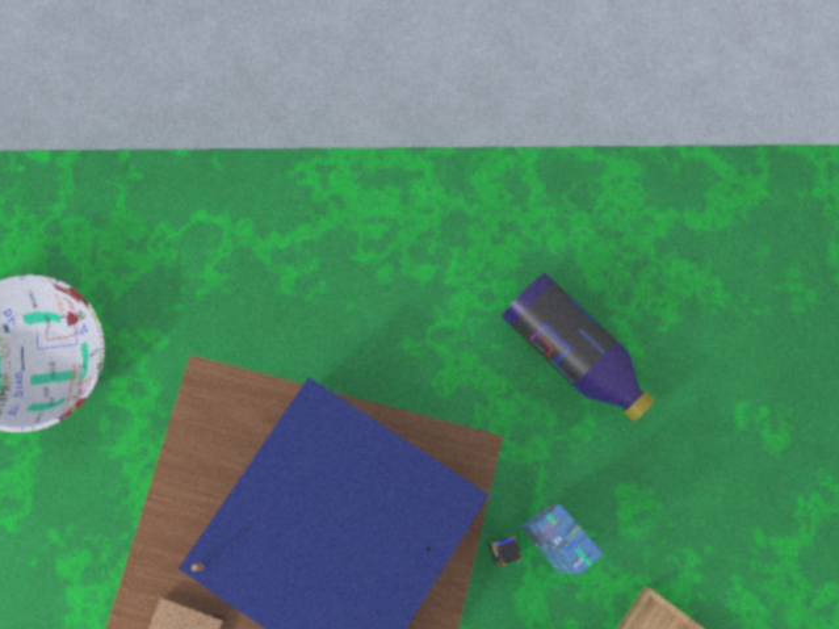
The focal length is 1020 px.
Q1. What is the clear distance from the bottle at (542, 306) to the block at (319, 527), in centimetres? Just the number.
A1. 15

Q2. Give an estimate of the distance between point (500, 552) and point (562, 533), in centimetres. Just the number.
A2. 7

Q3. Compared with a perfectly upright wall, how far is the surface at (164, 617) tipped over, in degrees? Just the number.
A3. 90

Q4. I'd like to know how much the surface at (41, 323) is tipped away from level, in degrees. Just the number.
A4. 45

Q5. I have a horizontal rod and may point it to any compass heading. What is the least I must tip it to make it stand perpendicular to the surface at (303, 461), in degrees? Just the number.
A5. 90

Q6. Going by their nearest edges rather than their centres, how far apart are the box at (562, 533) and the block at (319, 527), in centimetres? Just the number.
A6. 5

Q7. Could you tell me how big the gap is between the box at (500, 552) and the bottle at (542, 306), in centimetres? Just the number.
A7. 16

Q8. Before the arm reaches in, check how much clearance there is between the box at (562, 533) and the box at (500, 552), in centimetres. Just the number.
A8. 2

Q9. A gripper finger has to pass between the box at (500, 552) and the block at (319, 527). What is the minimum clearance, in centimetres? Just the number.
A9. 3

